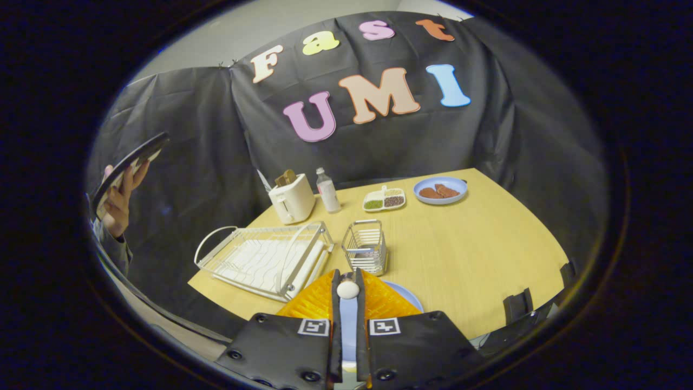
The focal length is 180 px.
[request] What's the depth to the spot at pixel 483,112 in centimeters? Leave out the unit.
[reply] 58.6
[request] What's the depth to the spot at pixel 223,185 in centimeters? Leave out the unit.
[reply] 86.2
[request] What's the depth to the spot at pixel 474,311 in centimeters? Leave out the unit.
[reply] 18.1
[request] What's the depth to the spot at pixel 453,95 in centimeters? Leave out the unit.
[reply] 60.4
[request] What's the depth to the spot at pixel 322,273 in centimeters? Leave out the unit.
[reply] 39.5
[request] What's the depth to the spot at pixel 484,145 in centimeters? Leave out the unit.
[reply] 68.4
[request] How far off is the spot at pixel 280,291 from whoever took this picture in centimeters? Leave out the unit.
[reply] 25.8
